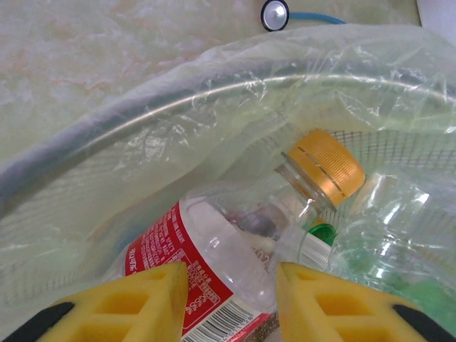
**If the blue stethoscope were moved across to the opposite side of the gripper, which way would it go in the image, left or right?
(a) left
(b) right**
(a)

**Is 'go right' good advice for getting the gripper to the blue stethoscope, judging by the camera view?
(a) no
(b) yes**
(b)

